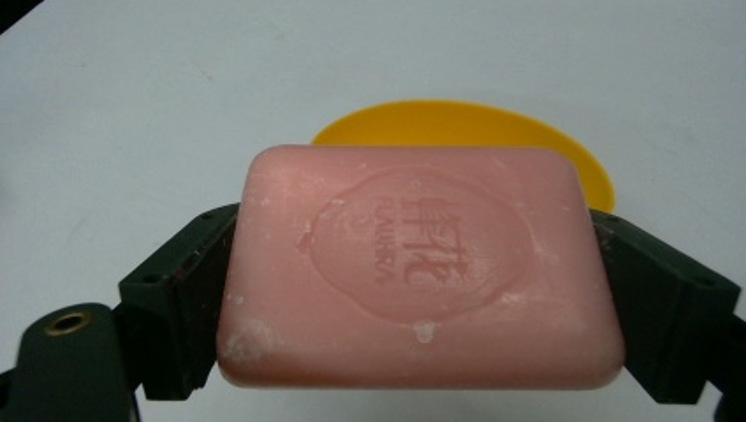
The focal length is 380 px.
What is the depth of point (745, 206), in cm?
18.5
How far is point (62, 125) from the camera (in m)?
0.33
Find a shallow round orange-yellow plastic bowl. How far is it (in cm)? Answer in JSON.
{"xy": [412, 122], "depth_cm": 18.7}
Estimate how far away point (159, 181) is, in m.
0.27
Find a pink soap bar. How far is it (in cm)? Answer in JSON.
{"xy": [417, 278], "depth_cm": 7.1}
